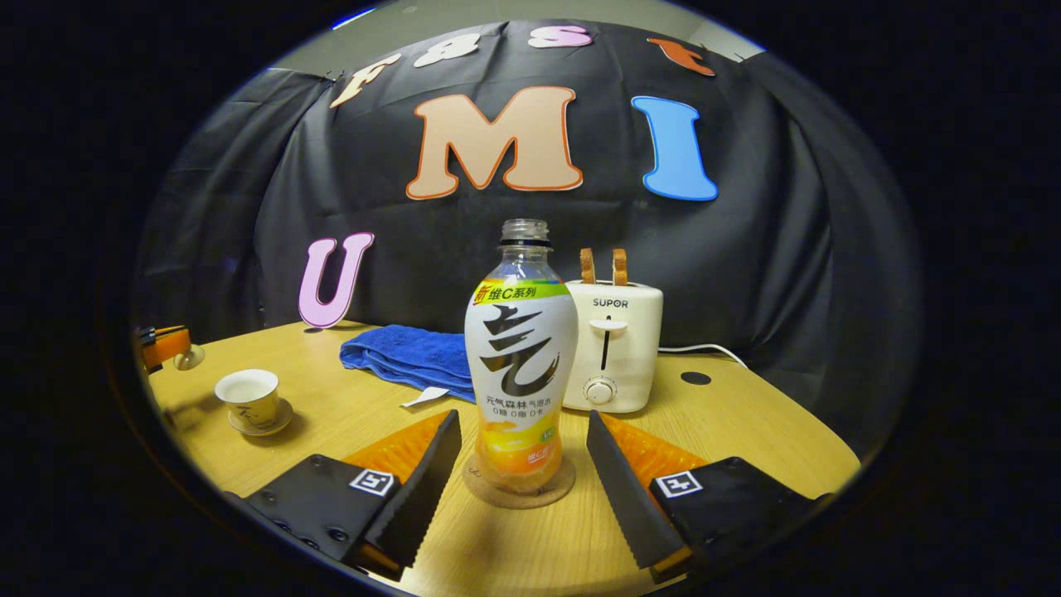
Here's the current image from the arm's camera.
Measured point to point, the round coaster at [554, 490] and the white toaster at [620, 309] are 7.9 in apart.
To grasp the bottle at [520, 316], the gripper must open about 2.2 in.
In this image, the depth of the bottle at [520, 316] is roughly 4.8 in.
